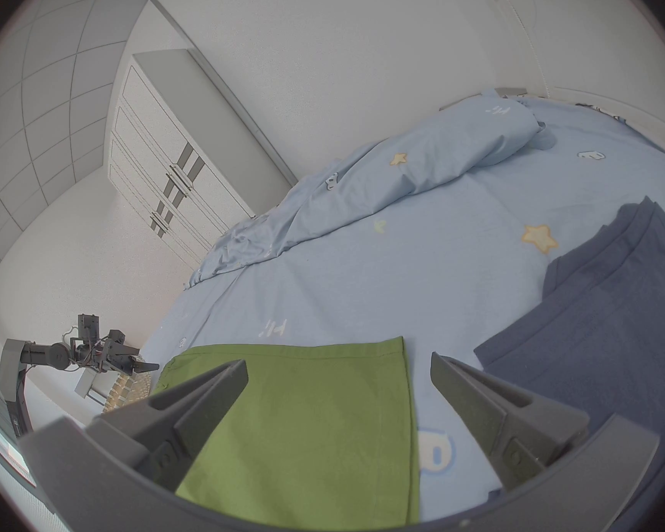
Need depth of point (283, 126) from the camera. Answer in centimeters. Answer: 122.8 centimeters.
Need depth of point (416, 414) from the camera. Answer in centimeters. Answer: 11.0 centimeters.
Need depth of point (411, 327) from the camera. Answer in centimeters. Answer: 16.2 centimeters.
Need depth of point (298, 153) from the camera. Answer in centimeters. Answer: 135.7 centimeters.
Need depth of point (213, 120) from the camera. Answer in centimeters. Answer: 102.3 centimeters.
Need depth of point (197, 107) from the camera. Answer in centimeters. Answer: 92.7 centimeters.
